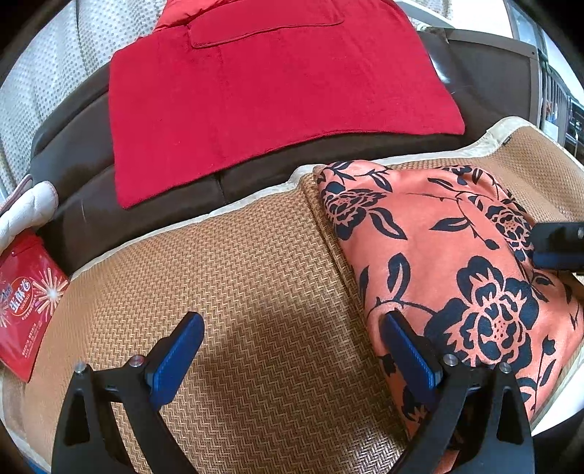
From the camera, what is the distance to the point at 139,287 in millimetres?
250

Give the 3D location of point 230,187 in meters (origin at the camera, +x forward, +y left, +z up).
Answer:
(0.405, 0.114, 0.120)

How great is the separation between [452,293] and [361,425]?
0.106 meters

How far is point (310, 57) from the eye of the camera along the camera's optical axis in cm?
35.0

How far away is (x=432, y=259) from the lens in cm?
11.7

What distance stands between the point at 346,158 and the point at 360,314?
0.344 meters

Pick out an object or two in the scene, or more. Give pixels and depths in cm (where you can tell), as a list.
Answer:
- red snack packet (26,303)
- dark brown seat (73,164)
- red cloth (274,91): 36.2 cm
- woven mat (237,274): 24.0 cm

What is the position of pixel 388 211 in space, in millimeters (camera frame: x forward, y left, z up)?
(150, -70, 29)

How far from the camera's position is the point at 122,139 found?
334 millimetres

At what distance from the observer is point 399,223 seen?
0.461 feet

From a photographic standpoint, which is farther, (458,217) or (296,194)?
(296,194)

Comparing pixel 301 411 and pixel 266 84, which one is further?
pixel 266 84

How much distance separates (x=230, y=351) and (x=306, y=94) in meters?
0.450

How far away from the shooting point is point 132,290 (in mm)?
248

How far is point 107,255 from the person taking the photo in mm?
354

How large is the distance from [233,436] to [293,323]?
0.110 metres

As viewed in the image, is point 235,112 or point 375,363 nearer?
point 375,363

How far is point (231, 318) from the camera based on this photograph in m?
0.201
